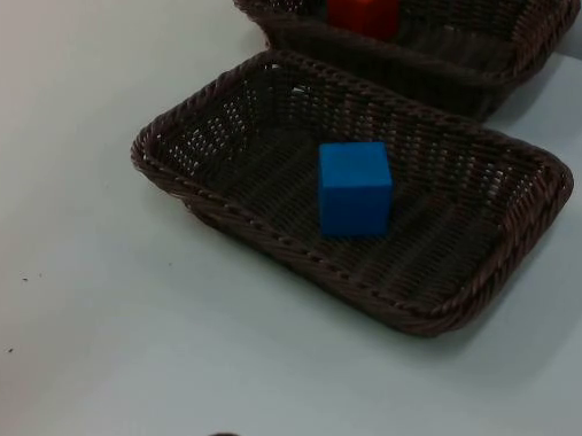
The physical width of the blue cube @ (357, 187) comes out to 0.05 metres.
